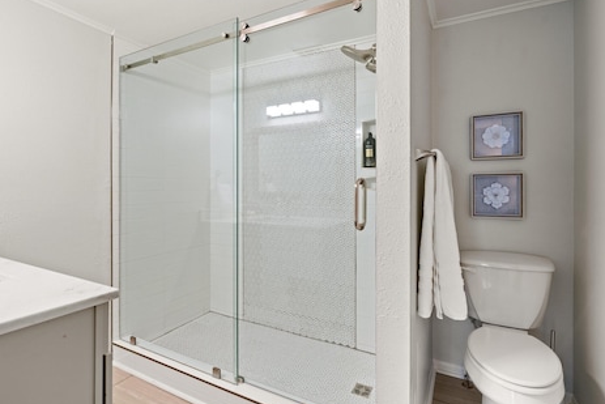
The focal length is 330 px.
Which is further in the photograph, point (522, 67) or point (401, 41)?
point (522, 67)

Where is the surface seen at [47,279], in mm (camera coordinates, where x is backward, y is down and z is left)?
(-1028, 221, 748)

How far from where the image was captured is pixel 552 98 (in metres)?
1.77

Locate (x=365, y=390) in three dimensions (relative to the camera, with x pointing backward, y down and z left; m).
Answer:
(-1.72, 0.93, -0.32)

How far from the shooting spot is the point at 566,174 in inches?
69.9

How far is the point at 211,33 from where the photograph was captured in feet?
6.46

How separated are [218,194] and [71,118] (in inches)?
40.5

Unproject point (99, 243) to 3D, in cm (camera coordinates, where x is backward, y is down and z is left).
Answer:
(-230, 27, 135)

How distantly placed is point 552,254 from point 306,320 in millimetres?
1420

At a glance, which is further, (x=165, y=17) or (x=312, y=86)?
(x=165, y=17)

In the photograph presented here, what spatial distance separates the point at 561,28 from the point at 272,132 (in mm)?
1709

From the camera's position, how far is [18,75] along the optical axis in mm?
1867

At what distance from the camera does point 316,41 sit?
1.68 m

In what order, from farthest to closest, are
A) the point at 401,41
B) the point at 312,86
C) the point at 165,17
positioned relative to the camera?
the point at 165,17, the point at 312,86, the point at 401,41

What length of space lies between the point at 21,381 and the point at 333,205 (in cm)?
128

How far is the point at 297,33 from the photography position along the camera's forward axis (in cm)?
169

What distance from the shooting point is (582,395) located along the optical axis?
1.69 meters

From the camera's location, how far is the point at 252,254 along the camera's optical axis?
6.60 feet

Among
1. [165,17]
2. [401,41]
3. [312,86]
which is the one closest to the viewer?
[401,41]

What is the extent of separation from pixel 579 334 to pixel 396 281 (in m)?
1.24

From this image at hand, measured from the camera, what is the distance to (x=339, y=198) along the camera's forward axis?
171 centimetres

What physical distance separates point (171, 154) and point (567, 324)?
2626mm

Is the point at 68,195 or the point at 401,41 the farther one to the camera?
the point at 68,195
